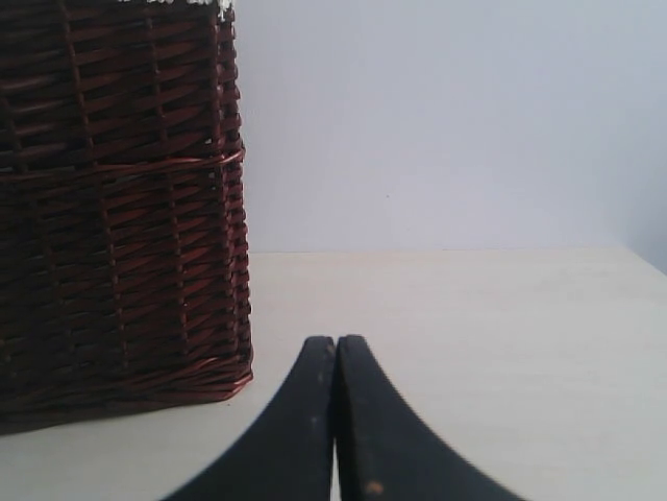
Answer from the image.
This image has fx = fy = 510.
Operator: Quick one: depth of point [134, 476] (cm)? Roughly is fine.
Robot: About 35 cm from the camera.
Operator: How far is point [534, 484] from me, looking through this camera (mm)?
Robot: It's 342 mm away.
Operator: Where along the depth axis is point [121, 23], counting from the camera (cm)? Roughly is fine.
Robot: That's 28 cm.
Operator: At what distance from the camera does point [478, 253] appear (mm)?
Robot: Somewhere near 675 mm.
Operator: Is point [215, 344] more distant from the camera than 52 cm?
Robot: no
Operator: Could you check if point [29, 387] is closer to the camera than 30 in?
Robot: yes
